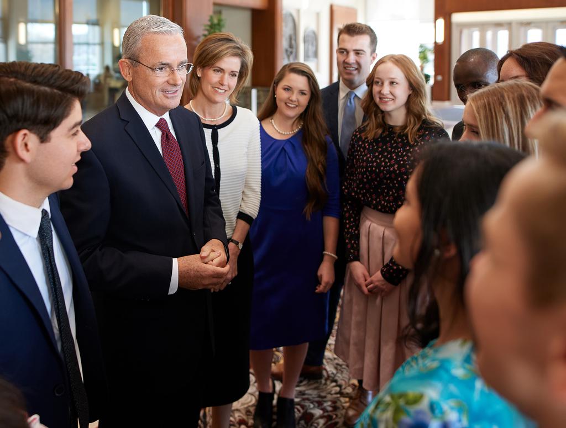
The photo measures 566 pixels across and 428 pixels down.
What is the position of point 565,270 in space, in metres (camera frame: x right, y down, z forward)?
(0.21, 0.04, 0.46)

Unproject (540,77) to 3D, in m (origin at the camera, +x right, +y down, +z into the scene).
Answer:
(1.07, -0.56, 2.54)

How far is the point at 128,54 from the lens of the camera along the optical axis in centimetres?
236

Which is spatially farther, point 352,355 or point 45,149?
point 352,355

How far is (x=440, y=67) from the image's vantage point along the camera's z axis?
19.7 feet

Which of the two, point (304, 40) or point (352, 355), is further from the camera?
point (304, 40)

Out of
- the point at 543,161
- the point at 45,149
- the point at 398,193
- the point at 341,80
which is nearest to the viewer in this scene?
the point at 543,161

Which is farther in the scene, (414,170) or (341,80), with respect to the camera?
(341,80)

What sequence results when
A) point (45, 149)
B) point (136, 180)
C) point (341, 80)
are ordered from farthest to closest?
point (341, 80)
point (136, 180)
point (45, 149)

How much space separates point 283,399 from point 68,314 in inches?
72.3

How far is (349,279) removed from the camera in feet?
10.6

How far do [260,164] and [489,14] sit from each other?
12.3ft

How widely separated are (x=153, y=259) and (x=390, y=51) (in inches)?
445

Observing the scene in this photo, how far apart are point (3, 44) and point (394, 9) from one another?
832cm

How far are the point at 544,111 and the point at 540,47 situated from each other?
1399 millimetres

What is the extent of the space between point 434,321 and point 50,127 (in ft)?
3.73

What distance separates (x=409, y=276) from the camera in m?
3.01

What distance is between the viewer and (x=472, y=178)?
3.61 feet

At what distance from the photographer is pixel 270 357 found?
3.40 m

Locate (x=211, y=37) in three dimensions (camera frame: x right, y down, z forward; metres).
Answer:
(-0.35, -0.86, 3.00)

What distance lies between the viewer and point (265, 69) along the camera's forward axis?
952 cm

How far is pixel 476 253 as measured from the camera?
1103mm

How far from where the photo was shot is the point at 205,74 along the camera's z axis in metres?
2.94
